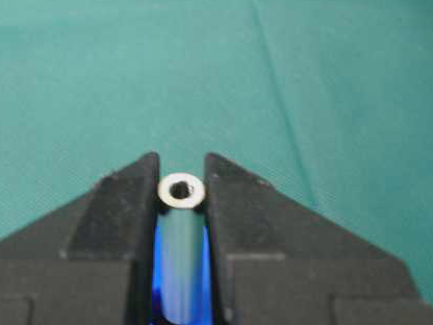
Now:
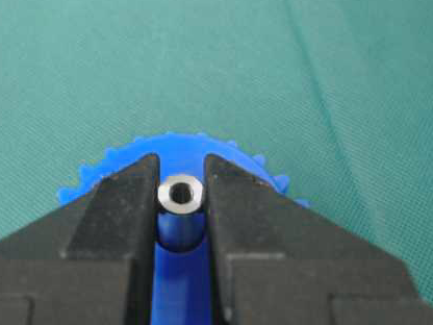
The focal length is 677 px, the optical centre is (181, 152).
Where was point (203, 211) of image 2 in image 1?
moved
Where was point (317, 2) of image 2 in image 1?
[299, 71]
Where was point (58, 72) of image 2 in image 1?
[62, 139]
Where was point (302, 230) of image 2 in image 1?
on the gripper
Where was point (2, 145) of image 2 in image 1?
[11, 210]
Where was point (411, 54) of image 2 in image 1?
[384, 121]
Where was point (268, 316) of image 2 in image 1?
on the gripper
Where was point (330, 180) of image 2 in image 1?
hidden
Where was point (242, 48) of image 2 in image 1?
[229, 116]
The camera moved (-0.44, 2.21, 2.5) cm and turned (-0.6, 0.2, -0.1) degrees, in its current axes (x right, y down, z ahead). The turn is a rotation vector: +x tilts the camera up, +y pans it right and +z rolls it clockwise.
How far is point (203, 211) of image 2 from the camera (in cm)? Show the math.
Match in image 1: it moved, so can't triangulate
Depth by eye: about 14.0 cm
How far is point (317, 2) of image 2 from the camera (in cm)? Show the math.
Match in image 1: (299, 71)
Lens distortion: small
Corrected for the turn = (299, 71) rotated by (0.6, -0.2, 0.1) degrees = (297, 64)
Parallax in y = 64 - 2 = 62 px
Pixels from centre = 64 - 152 = -88 px
Depth = (focal length * move down - pixels from centre * move ahead) / parallax = (677 * 2.21 - (-88) * 2.5) / 62 = (1496.17 - (-220)) / 62 = 1716.17 / 62 = 27.7 cm
